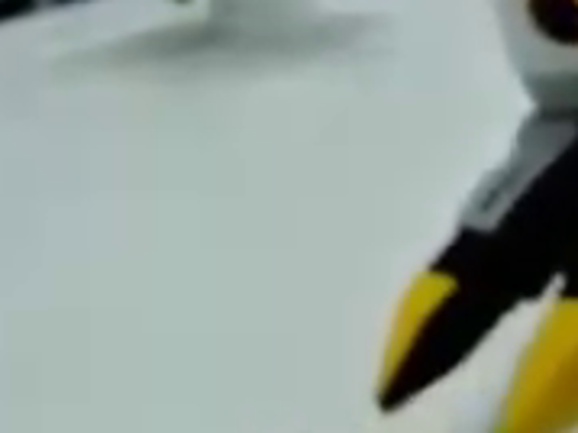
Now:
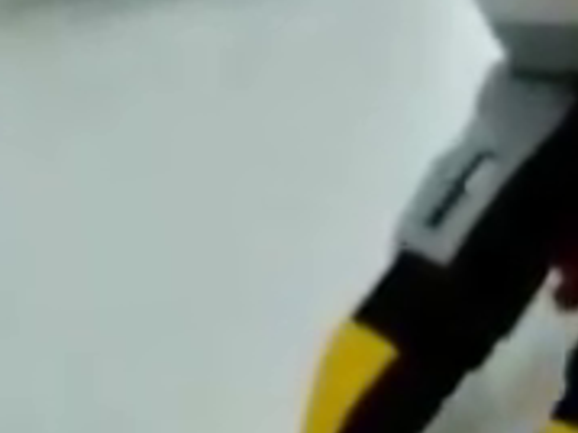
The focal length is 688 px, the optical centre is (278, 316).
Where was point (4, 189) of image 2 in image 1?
[147, 206]
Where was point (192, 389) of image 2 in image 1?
[285, 347]
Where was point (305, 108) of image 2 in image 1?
[380, 168]
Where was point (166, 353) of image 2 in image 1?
[269, 325]
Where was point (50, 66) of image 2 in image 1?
[175, 112]
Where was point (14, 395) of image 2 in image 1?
[163, 341]
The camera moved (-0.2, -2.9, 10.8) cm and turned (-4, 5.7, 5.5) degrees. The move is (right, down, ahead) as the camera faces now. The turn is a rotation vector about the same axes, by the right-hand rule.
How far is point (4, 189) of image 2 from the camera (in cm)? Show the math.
Match in image 1: (147, 206)
Lens distortion: too large to triangulate
Depth by eye ≈ 31.4 cm
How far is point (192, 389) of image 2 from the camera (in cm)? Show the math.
Match in image 1: (285, 347)
Lens distortion: small
With the camera's turn undone = (285, 347) rotated by (4, -5.7, -5.5) degrees = (217, 301)
Disparity in y = 301 - 389 = -88 px
Pixels from centre = 301 - 316 = -15 px
Depth = (focal length × move down - pixels from centre × move ahead) / disparity = (688 × (-2.9) - (-15) × 10.8) / (-88) = (-1995.2 - (-162)) / (-88) = -1833.2 / (-88) = 20.8 cm
